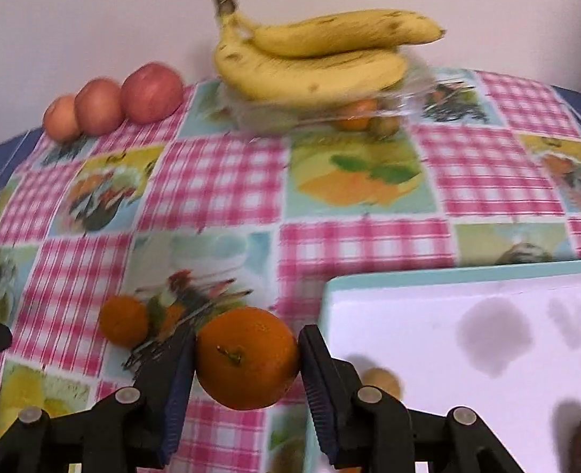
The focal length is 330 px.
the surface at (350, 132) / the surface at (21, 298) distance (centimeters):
35
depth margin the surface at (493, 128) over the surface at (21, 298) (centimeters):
5
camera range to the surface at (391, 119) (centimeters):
26
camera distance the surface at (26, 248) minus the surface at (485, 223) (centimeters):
6
